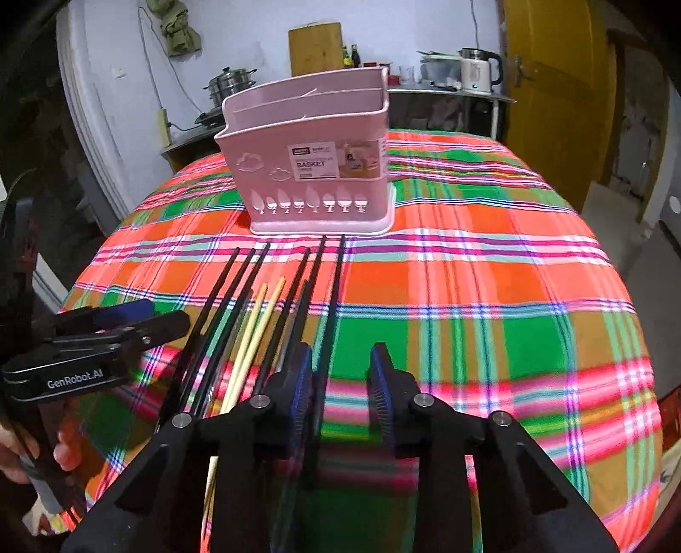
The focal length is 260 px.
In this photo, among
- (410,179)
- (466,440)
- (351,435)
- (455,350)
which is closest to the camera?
(466,440)

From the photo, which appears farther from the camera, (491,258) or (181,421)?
(491,258)

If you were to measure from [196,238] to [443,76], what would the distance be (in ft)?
4.70

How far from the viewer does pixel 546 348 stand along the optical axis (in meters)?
0.12

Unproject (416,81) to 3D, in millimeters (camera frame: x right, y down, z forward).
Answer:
(446, -1165, 1113)

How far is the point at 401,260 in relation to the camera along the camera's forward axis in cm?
19.9

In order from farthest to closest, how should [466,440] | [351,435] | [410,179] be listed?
[410,179], [351,435], [466,440]

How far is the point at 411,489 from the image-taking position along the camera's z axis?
95 mm

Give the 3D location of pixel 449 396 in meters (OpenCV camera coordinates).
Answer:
(0.061, 0.061, 0.126)

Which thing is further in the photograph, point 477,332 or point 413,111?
point 413,111

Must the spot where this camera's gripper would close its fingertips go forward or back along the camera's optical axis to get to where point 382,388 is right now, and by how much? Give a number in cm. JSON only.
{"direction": "back", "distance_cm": 3.8}

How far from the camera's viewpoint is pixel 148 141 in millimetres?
948

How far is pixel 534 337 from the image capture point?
13.2cm

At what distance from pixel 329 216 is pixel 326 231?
0.58 inches

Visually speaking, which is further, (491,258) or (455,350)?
(491,258)

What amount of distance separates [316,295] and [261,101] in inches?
8.57

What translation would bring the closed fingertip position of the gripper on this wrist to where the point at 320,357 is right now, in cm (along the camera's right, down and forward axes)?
(-1.2, 0.7, 2.6)

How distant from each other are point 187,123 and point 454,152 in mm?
1640

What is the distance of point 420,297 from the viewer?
0.17m

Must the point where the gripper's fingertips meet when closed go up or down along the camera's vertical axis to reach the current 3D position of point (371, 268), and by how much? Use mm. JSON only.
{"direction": "up", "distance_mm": 50}

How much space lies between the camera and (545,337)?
0.424 ft

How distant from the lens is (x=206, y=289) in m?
0.21

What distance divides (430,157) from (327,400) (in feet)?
1.08

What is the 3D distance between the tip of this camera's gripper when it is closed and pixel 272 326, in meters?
0.07

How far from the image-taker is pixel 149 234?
0.994 ft

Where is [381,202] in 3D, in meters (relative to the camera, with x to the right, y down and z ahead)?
(0.036, -0.070, 0.212)

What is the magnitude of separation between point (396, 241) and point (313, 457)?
172 mm
